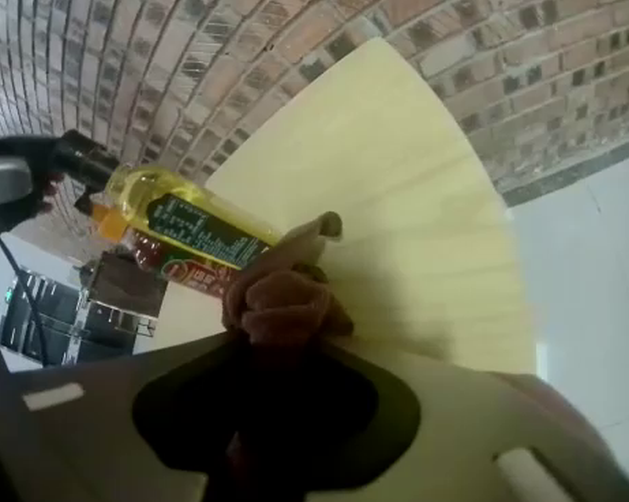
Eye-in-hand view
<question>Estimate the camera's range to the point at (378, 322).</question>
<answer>Roughly 12.2 cm from the viewpoint.</answer>
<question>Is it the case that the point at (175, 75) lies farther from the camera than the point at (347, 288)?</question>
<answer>yes</answer>
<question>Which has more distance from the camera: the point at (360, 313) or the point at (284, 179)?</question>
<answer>The point at (284, 179).</answer>
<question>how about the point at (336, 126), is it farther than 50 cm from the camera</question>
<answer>no</answer>
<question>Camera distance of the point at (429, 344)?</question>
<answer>That's 10.0 cm.</answer>
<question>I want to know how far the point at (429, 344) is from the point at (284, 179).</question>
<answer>I'd say 23.2 cm.</answer>
